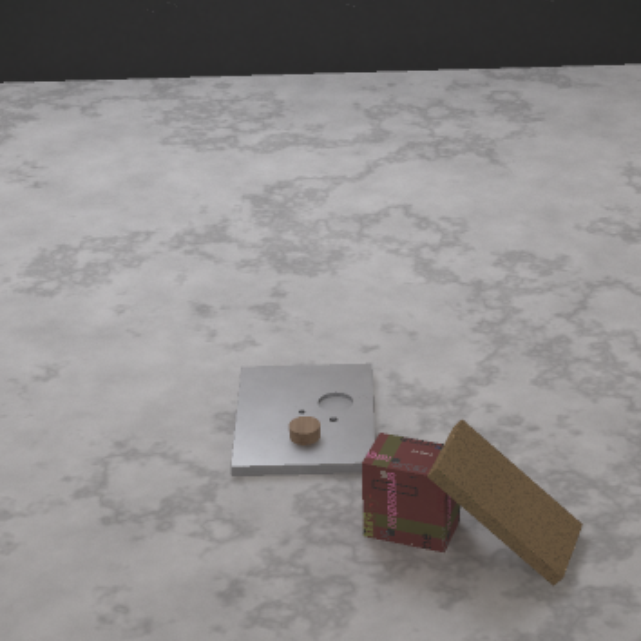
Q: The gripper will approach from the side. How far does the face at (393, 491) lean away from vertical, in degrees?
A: 0
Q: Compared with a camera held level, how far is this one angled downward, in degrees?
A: 30
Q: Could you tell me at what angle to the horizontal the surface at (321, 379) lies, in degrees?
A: 0
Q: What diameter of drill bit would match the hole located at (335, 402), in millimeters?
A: 31
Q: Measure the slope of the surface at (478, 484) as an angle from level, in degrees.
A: 38
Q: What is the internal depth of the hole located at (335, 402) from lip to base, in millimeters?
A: 4
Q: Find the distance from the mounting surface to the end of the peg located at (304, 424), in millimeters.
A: 11
